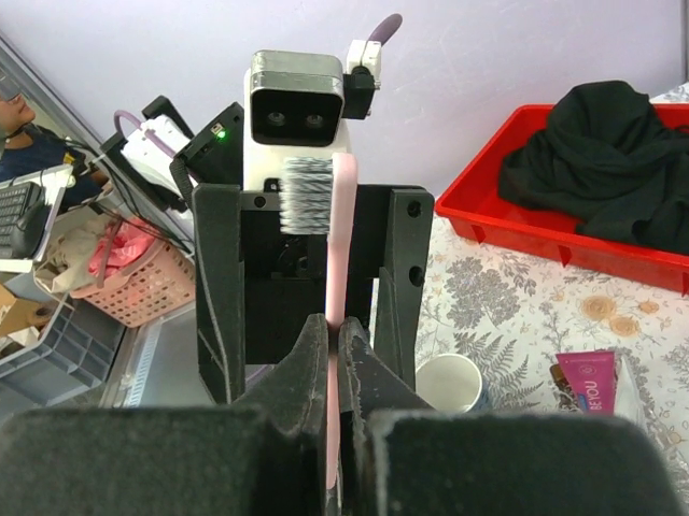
Prompt: In this picture, how far from the camera is the surface at column 594, row 114? (Unit: cm)
Response: 69.8

Prompt: Less than 70 centimeters from the camera: is that where the surface at column 222, row 148 is?
Response: Yes.

Prompt: Which of the surface at column 127, row 382 and the surface at column 200, row 137 is at the greater distance from the camera?
Response: surface at column 127, row 382

